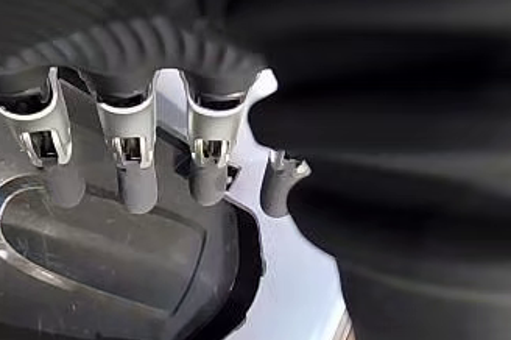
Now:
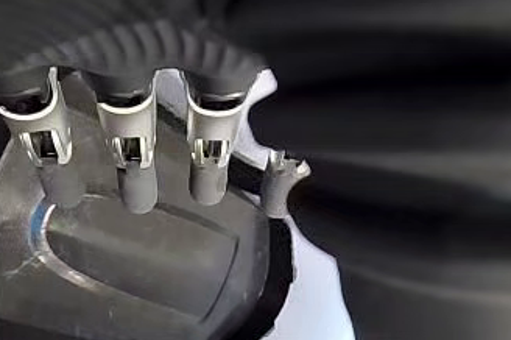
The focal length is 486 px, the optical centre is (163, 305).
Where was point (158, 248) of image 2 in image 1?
[121, 242]
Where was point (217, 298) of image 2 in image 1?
[186, 292]
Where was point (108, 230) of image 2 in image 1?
[67, 223]
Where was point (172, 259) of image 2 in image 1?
[136, 253]
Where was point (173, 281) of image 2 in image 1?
[138, 275]
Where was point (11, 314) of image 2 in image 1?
out of view
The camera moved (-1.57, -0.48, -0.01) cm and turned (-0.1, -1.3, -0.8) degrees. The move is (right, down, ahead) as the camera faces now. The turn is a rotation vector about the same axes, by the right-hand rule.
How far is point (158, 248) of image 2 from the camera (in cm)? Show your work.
In image 1: (121, 242)
Lens distortion: small
Corrected for the turn = (121, 242) rotated by (0.1, 1.3, 0.8) degrees = (133, 241)
Disparity in x = 133 - 158 = -25 px
Pixels from centre = 133 - 163 = -30 px
Depth = (focal length · move right - pixels from centre · move ahead) / disparity = (486 · (-1.57) - (-30) · (-0.01)) / (-25) = (-763.02 - 0.3) / (-25) = -763.32 / (-25) = 30.5 cm
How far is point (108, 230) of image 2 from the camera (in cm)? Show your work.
In image 1: (67, 223)
Lens distortion: small
Corrected for the turn = (67, 223) rotated by (0.1, 1.3, 0.8) degrees = (80, 221)
Disparity in x = 80 - 108 = -28 px
Pixels from centre = 80 - 163 = -83 px
Depth = (focal length · move right - pixels from centre · move ahead) / disparity = (486 · (-1.57) - (-83) · (-0.01)) / (-28) = (-763.02 - 0.83) / (-28) = -763.85 / (-28) = 27.3 cm
